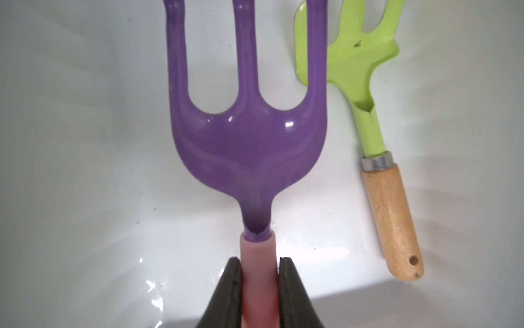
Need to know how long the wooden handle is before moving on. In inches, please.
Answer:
3.0 inches.
